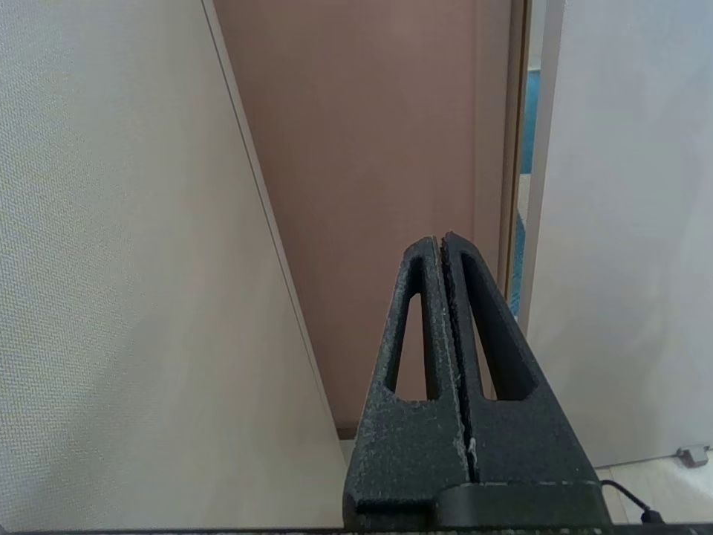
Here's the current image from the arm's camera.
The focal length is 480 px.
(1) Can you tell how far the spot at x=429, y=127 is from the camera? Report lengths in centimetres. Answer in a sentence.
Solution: The spot at x=429, y=127 appears at a camera distance of 59.4 centimetres.
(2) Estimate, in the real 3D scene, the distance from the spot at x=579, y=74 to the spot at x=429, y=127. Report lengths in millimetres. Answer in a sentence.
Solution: The real-world distance between the spot at x=579, y=74 and the spot at x=429, y=127 is approximately 199 millimetres.
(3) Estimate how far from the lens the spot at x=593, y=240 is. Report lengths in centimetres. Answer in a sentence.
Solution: The spot at x=593, y=240 appears at a camera distance of 54.2 centimetres.
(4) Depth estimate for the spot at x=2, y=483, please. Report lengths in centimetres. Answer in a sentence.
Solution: In camera coordinates, the spot at x=2, y=483 has a depth of 21.3 centimetres.
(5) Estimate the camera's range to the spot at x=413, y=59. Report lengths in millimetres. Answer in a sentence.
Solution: The spot at x=413, y=59 lies at roughly 548 millimetres from the camera.
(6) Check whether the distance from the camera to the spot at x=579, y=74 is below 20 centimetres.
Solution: nope
